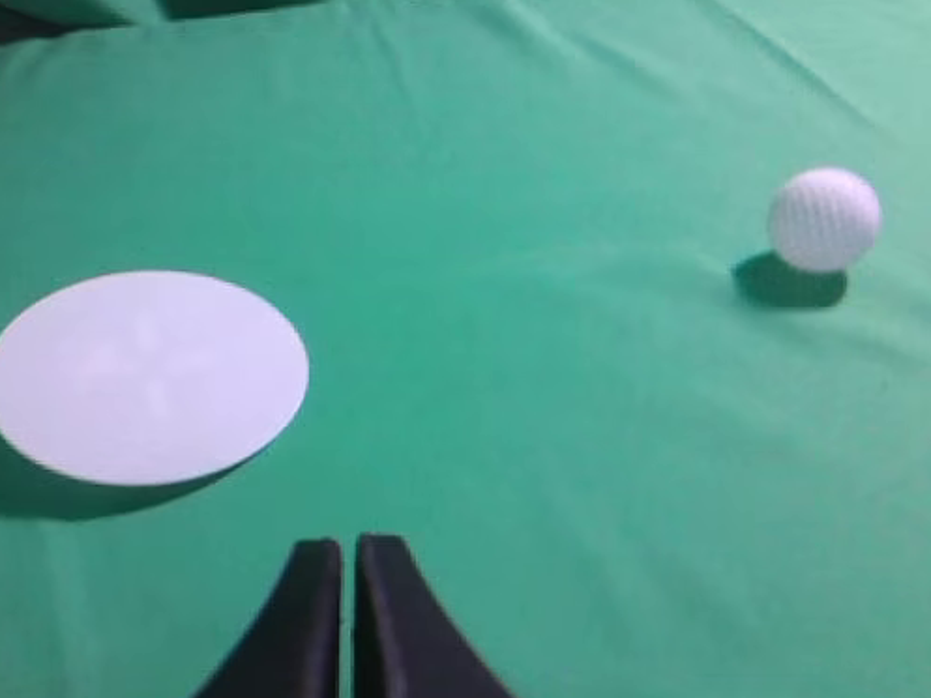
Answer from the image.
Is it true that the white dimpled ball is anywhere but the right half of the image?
no
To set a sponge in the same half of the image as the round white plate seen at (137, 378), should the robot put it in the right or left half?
left
